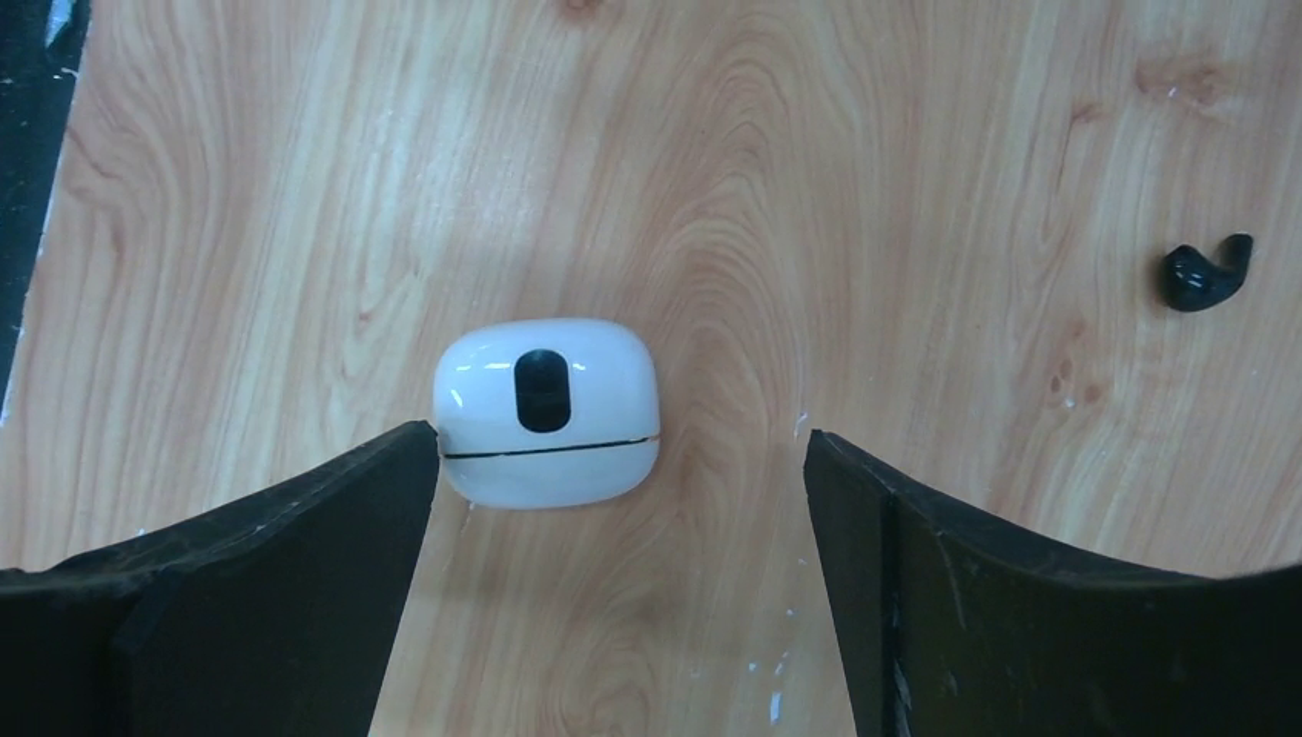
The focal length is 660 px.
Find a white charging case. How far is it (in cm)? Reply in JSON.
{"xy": [544, 383], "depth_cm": 15.0}
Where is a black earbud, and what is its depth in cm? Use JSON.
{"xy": [1195, 283], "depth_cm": 17.6}
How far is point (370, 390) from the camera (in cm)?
17.0
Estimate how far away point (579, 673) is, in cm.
17.7
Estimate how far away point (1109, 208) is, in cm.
18.4
